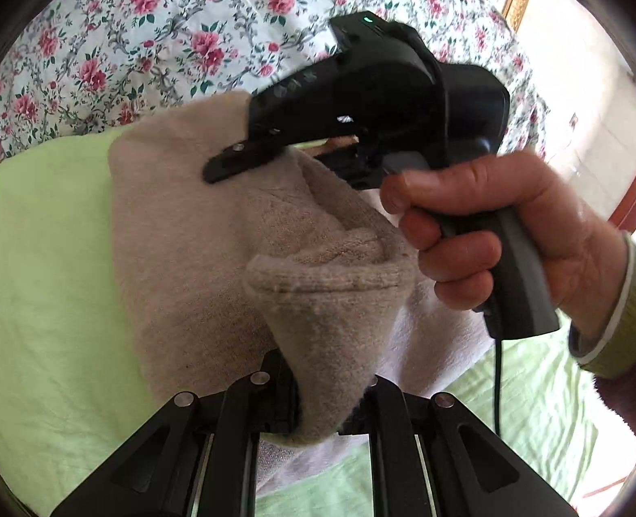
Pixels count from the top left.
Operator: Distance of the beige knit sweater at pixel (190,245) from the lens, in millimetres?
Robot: 134
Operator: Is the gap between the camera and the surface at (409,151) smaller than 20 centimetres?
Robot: Yes
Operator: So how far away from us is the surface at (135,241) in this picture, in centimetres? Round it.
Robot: 12
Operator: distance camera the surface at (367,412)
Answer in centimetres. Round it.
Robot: 7
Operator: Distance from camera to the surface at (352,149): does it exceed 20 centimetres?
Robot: No
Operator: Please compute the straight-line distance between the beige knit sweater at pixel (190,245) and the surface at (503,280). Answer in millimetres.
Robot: 163
